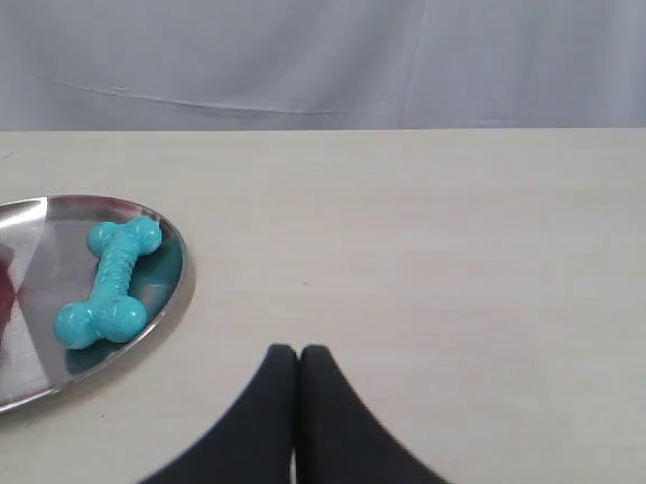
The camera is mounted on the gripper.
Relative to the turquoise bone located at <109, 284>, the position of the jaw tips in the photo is lower.
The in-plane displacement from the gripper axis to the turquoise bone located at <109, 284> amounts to 12 cm left and 9 cm down.
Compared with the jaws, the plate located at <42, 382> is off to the left.
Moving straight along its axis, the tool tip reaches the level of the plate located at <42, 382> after 20 cm.
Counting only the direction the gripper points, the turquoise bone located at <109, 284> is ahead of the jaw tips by 26 cm.
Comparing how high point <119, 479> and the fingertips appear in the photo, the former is lower.
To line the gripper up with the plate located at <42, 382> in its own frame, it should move 15 cm left and 13 cm down.
